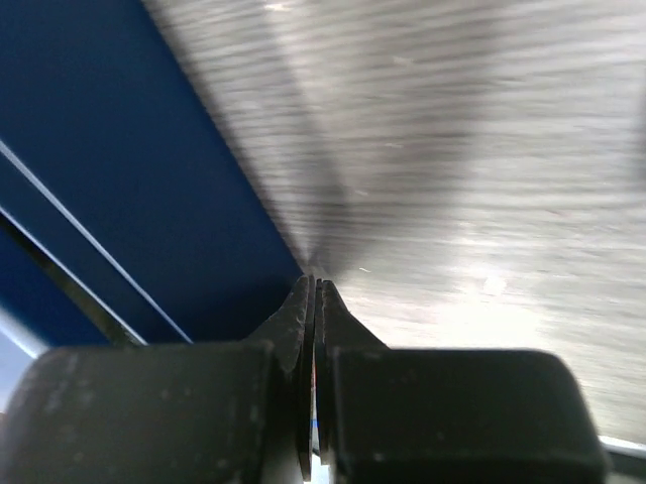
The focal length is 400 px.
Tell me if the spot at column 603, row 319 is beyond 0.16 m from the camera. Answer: Nope
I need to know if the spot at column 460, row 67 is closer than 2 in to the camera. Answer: Nope
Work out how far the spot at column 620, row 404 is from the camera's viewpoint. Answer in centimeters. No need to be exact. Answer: Approx. 15 cm
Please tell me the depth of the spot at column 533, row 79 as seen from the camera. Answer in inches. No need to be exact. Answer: Approx. 3 in
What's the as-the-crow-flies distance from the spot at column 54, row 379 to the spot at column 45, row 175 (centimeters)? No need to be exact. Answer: Approx. 7 cm
